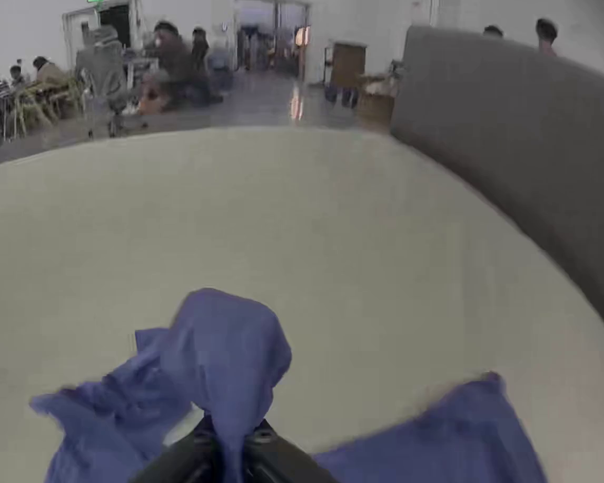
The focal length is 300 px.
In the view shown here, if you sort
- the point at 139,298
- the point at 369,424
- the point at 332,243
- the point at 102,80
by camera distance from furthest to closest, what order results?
the point at 102,80
the point at 332,243
the point at 139,298
the point at 369,424

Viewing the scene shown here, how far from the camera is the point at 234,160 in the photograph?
0.762 meters

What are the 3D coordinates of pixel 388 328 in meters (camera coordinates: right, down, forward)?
(0.116, 0.107, 0.373)

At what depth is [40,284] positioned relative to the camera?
1.048 feet

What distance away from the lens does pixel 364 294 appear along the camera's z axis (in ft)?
1.364

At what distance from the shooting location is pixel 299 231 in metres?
0.518

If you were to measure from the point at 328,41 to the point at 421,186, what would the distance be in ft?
23.246

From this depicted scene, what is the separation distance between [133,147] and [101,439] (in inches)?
34.63

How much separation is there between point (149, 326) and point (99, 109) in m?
3.005

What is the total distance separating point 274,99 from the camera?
4.686 m

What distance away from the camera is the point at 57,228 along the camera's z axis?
0.437 meters

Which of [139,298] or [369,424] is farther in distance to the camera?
[139,298]

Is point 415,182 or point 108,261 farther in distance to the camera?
point 415,182

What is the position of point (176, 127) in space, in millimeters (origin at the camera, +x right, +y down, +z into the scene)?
(-1237, -1236, 2823)

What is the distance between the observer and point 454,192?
2.719 ft

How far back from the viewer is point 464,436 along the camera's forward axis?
0.691 feet

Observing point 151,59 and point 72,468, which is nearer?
point 72,468

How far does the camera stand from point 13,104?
2.580 meters

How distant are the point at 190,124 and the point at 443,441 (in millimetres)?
3319

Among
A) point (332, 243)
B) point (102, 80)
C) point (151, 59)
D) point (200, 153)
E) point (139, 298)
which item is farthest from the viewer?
point (151, 59)

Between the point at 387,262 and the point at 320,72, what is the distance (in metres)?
7.354

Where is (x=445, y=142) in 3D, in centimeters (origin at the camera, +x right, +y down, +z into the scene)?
(52.5, -35.9, 99.0)

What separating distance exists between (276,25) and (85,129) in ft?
17.034
